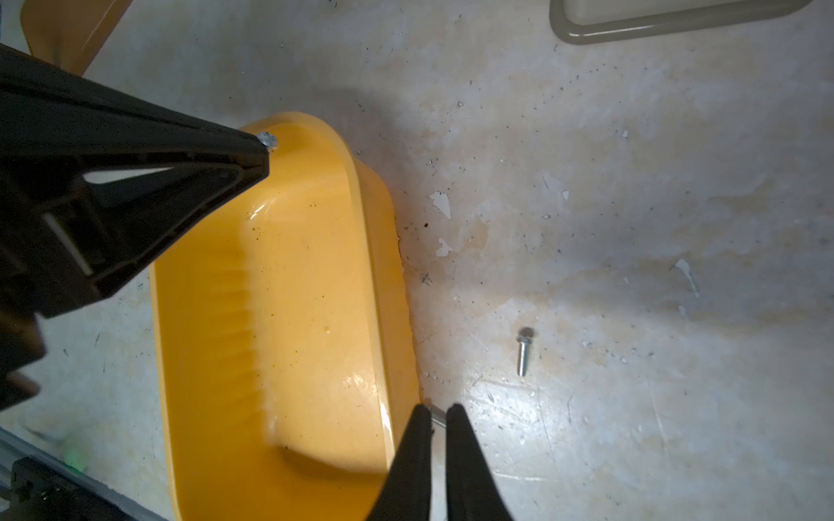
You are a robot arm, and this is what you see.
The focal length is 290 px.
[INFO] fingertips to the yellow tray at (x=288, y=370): 17.9 cm
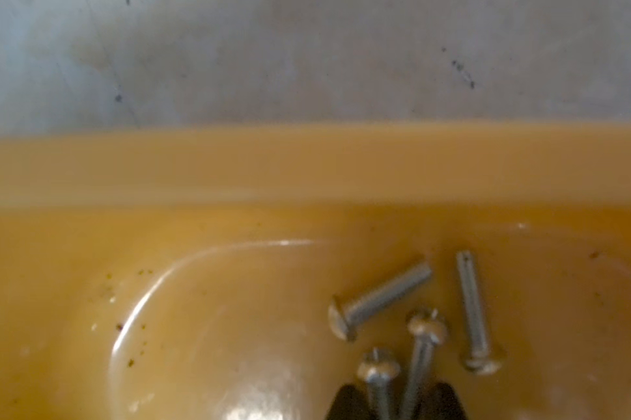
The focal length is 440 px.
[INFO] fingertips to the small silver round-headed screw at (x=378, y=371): 1.6 cm
